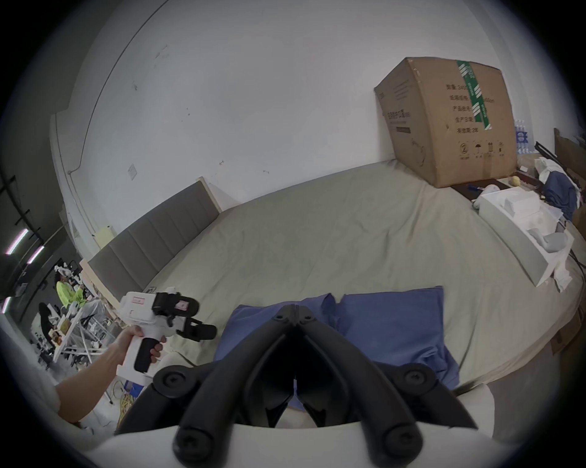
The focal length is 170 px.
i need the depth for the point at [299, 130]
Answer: 105.8 cm
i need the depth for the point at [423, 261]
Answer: 30.4 cm
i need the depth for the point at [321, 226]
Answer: 59.2 cm
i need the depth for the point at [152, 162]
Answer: 142.1 cm
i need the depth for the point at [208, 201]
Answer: 142.1 cm
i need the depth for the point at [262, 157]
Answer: 121.9 cm
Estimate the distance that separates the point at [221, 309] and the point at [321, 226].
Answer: 40.6 cm
